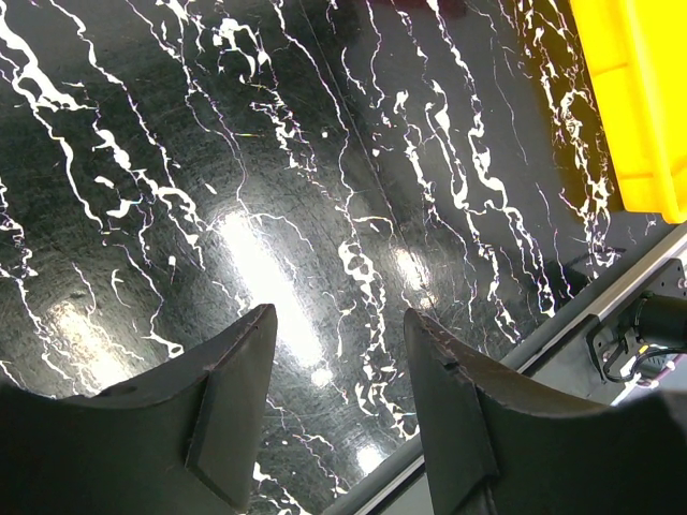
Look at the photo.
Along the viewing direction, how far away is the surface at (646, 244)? 21.4 inches or so.
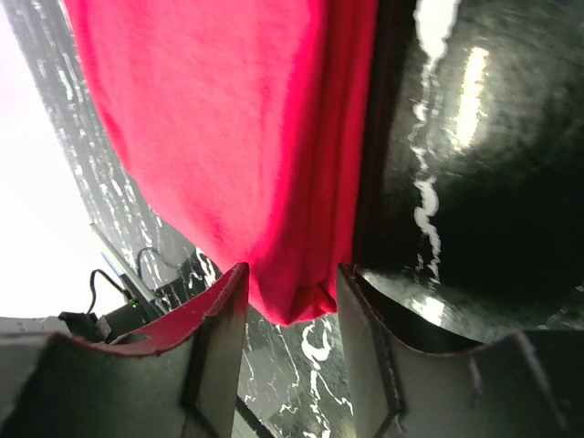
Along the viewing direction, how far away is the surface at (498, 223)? 3.9 inches or so.
